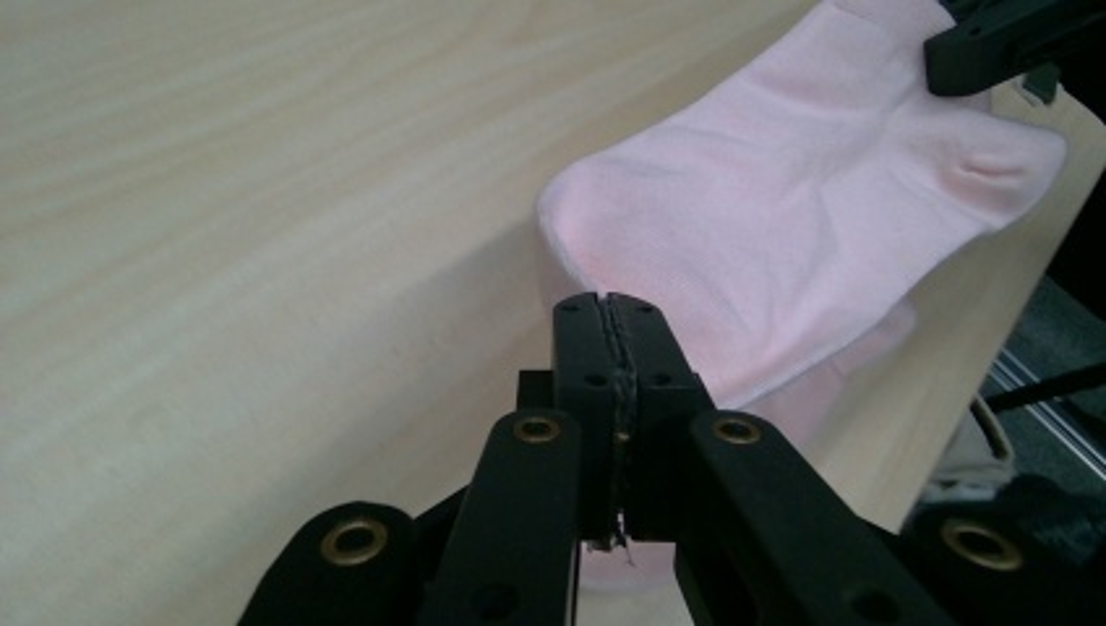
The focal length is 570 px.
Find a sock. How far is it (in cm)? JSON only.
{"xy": [794, 223], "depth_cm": 14.7}
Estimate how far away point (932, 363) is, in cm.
22.7
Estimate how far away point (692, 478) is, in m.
0.073
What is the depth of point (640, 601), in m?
0.159
